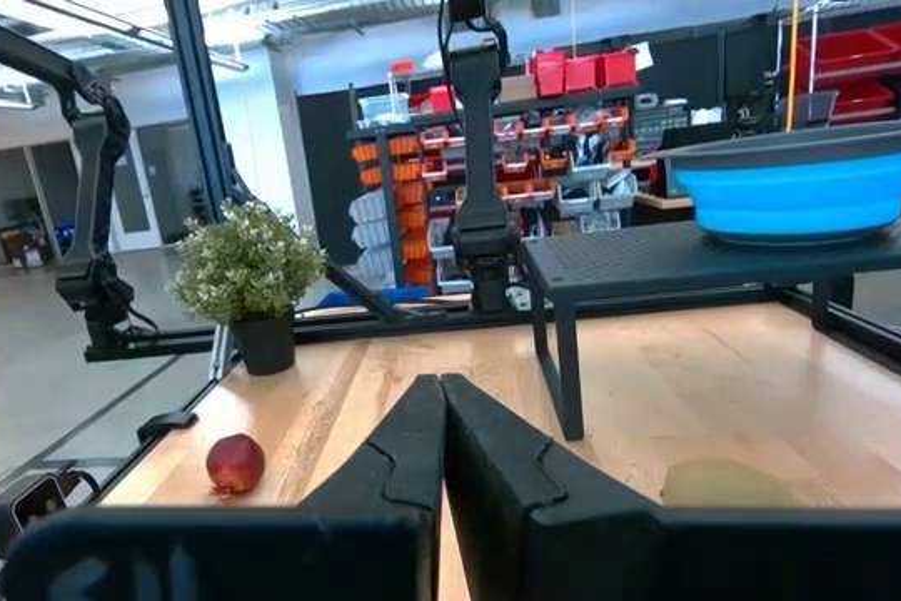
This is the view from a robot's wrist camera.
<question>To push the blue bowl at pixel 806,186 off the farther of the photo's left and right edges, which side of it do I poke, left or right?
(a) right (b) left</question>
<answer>a</answer>
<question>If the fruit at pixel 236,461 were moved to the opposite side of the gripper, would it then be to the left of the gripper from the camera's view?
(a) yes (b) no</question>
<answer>b</answer>
